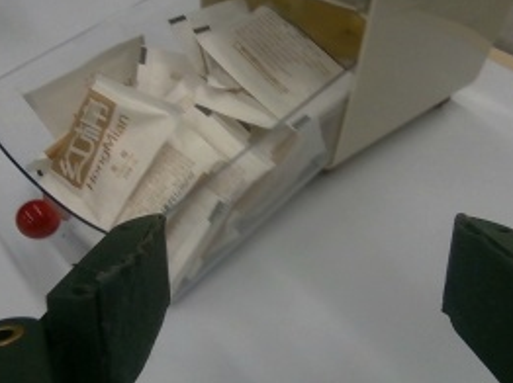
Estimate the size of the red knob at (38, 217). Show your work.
Real size ~ 1.6 cm
Edges: (38, 200), (38, 237)
Apparent size = 237 - 200 = 37 px
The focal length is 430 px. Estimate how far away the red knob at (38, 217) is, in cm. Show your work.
Depth = focal length * real size / apparent size = 430 * 1.6 / 37 = 18.6 cm
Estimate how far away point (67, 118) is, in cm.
22.1
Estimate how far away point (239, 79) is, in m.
0.195
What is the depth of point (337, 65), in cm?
20.5
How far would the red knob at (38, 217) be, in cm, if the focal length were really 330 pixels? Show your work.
Depth = focal length * real size / apparent size = 330 * 1.6 / 37 = 14.3 cm
